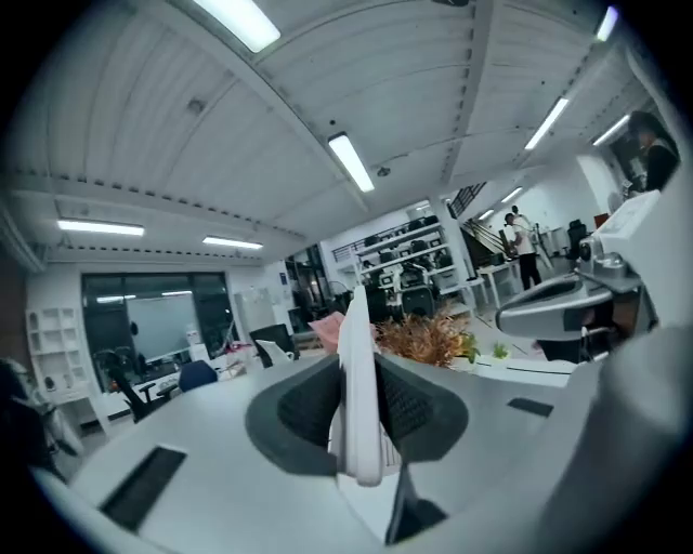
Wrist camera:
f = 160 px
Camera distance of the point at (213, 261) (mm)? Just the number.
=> 3415
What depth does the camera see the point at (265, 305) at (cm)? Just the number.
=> 419.3
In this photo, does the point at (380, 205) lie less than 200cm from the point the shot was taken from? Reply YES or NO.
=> NO
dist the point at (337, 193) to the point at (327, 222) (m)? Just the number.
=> 1.156
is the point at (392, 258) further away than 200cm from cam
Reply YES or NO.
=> YES
